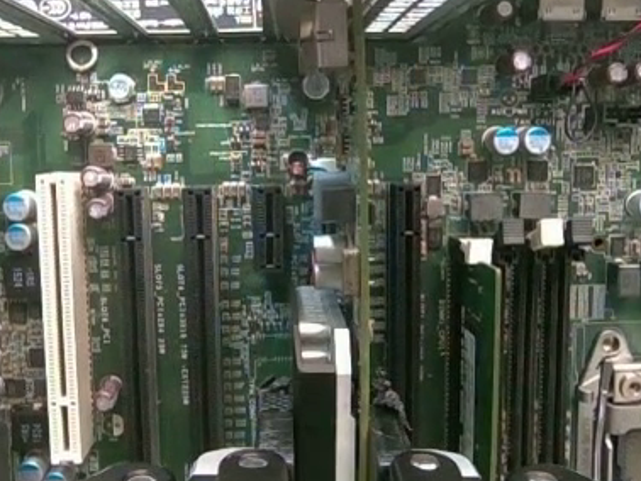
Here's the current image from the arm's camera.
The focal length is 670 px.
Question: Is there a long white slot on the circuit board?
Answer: Yes, there is a long white slot on the board.

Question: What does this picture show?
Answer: It shows the inside of a computer, with a green circuit board full of slots and small electronic parts.

Question: Please report the distance between the lens and the point at pixel [323, 381]. I need it in mm.
Answer: 132

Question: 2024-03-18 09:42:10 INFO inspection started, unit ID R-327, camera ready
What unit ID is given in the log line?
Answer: The unit ID is R-327.

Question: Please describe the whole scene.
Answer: A green circuit board fills most of the view, with expansion slots, capacitors and many small chips. A card stands upright near the middle, seen edge-on, and another green board stands in a slot to its right. Dark and white gripper parts show along the bottom edge, and bright vented openings run along the top.

